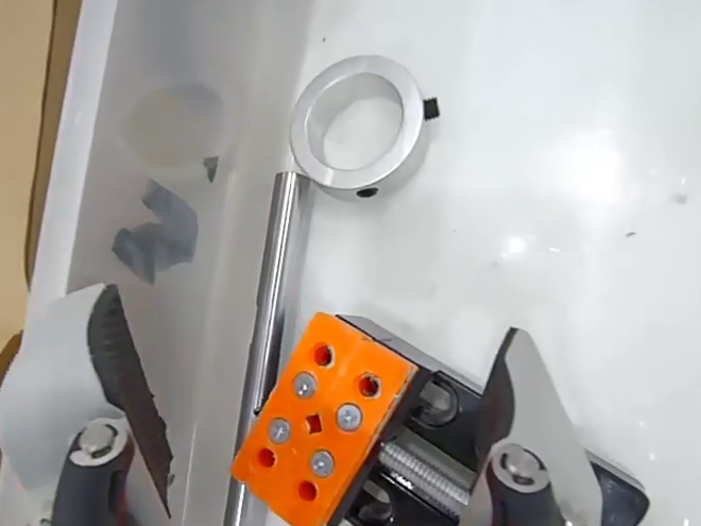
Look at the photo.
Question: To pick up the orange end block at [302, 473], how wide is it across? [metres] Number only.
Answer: 0.034

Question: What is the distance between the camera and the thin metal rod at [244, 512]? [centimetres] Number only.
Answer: 18.5

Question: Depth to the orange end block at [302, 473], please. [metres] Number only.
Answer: 0.150

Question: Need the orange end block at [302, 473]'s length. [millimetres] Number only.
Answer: 59

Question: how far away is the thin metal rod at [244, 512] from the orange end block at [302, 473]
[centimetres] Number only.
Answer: 4.8

